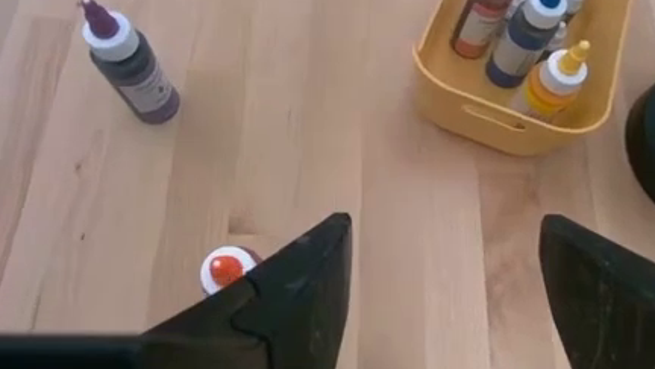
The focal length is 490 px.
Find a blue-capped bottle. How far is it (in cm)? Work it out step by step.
Position in the image: (532, 26)
Edge pixels: (513, 18), (547, 40)
Size in the image = sqrt((547 - 513)**2 + (40 - 18)**2) = 40 px
Real size ~ 3.0 cm
Distance from the camera = focal length * real size / size in the image = 490 * 3.0 / 40 = 36.8 cm
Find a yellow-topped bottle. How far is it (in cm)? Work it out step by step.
Position in the image: (546, 94)
Edge pixels: (535, 65), (576, 93)
Size in the image = sqrt((576 - 535)**2 + (93 - 65)**2) = 50 px
Real size ~ 3.4 cm
Distance from the camera = focal length * real size / size in the image = 490 * 3.4 / 50 = 33.3 cm
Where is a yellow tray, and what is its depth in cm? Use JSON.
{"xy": [463, 102], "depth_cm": 33.9}
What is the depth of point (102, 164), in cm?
35.7
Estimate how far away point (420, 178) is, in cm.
38.5
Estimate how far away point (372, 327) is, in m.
0.340
